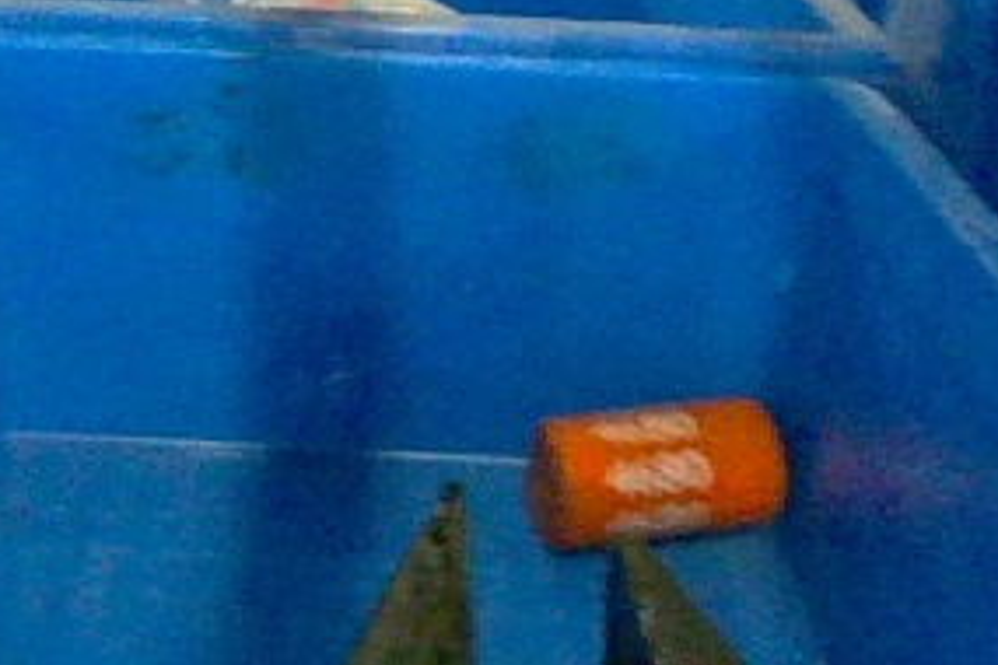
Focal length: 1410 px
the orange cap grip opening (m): 0.046
